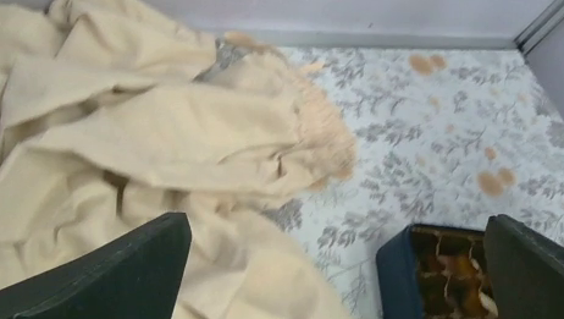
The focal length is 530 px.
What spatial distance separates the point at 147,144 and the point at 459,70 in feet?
1.697

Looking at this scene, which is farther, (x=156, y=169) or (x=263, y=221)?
(x=263, y=221)

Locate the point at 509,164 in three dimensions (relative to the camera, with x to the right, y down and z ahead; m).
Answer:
(0.320, 0.007, 0.704)

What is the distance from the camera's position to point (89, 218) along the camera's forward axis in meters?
0.410

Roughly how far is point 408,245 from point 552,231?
296mm

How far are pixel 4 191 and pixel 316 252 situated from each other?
276 millimetres

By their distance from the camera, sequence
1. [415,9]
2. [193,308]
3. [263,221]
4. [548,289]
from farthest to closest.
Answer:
[415,9]
[263,221]
[193,308]
[548,289]

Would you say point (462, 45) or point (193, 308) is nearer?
point (193, 308)

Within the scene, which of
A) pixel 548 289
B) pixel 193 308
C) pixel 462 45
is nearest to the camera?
pixel 548 289

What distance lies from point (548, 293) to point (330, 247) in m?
0.437

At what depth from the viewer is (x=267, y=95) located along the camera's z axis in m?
0.519

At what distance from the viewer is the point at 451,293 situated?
528 millimetres

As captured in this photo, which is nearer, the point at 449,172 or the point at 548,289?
the point at 548,289

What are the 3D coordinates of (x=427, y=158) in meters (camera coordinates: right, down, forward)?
(0.186, -0.002, 0.651)

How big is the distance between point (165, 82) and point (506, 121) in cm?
51.3

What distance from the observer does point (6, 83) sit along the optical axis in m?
0.432

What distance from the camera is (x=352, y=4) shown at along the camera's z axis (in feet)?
2.249

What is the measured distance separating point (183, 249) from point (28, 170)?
27.7 centimetres

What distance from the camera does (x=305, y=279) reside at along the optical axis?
1.503ft

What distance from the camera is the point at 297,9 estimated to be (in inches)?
26.05

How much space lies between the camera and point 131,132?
453 millimetres

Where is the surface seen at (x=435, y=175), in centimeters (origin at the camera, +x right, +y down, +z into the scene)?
(19.2, 2.0, 64.0)

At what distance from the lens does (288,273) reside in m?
0.458
